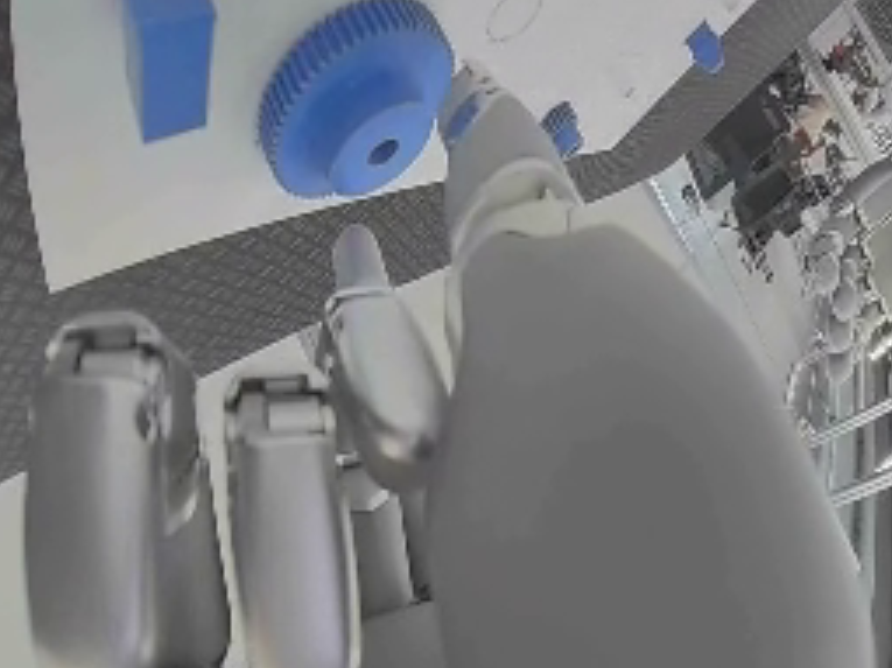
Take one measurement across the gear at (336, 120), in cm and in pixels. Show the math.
Real size ≈ 5.7 cm
Edge pixels: (276, 181), (437, 21)
Apparent size = √((437 - 276)² + (181 - 21)²) = 227 px
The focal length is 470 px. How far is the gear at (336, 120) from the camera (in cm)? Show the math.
Depth = focal length · real size / apparent size = 470 · 5.7 / 227 = 11.8 cm
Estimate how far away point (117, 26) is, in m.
0.063
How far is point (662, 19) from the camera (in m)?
0.233
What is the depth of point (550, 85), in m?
0.222
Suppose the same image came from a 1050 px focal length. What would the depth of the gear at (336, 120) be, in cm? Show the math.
Depth = focal length · real size / apparent size = 1050 · 5.7 / 227 = 26.4 cm
